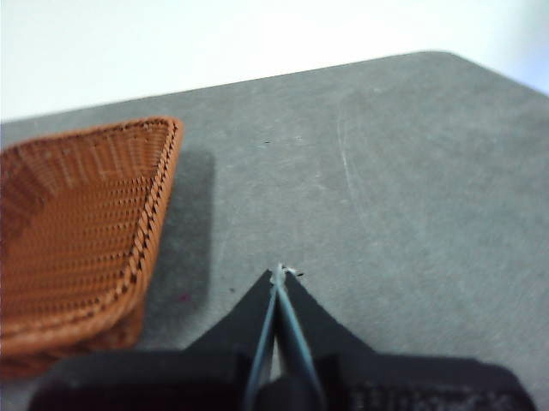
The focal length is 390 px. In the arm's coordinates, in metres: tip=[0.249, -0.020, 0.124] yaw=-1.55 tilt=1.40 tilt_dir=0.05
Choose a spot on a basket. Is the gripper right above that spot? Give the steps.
Basket: at (77, 214)
Where the gripper would land: below the picture
Offset right in the picture ≈ -0.213 m
Offset up in the picture ≈ 0.218 m
Picture right, in the arm's axes = (cos(yaw), sin(yaw)) = (cos(-1.55), sin(-1.55)) = (0.021, -1.000)
Picture up, in the arm's axes = (-sin(yaw), cos(yaw)) = (1.000, 0.021)
Move = offset right × picture right + offset up × picture up = -0.213 × (0.021, -1.000) + 0.218 × (1.000, 0.021) = (0.214, 0.218) m
New position = tip + move = (0.249, -0.020) + (0.214, 0.218) = (0.463, 0.198) m
Length of the move = √(0.214² + 0.218²) = 0.305 m
Lined up (within 0.02 m)? 0.305 ≥ 0.02, so no
